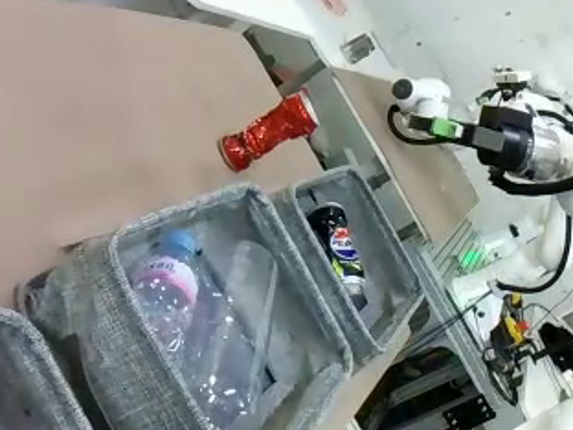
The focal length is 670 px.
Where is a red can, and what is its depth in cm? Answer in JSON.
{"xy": [265, 133], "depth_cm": 81.7}
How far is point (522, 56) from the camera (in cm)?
286.4
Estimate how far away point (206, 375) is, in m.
0.603
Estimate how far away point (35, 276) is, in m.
0.486
